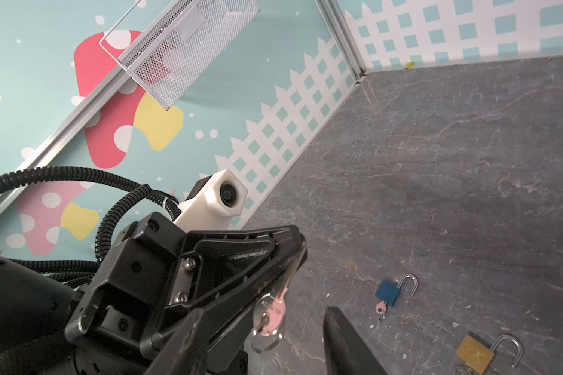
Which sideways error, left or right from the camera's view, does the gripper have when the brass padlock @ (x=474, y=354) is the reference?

left

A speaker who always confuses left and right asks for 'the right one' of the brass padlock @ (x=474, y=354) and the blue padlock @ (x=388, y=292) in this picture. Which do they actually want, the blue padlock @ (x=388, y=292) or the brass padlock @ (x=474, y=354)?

the blue padlock

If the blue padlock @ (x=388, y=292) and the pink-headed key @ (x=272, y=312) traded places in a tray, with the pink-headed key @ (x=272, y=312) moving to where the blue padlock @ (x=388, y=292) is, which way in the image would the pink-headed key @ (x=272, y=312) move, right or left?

right

